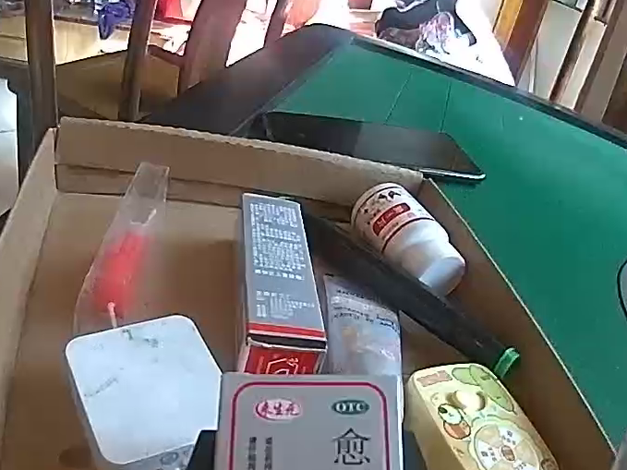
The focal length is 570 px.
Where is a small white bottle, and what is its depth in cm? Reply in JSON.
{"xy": [408, 235], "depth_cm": 26.5}
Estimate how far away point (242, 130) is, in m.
0.39
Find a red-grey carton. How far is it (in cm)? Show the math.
Position in the image: (280, 282)
Endpoints: (243, 284), (318, 285)
Span in pixels = √((318 - 243)² + (285 - 284)²) = 75 px
Real span ≈ 2.9 cm
Distance = focal length × real span / span in pixels = 570 × 2.9 / 75 = 22.0 cm
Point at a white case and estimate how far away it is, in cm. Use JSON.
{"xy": [142, 391], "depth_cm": 16.5}
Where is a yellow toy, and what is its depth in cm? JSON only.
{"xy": [484, 443], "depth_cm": 18.9}
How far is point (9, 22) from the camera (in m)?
2.06
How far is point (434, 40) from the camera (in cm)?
174.5
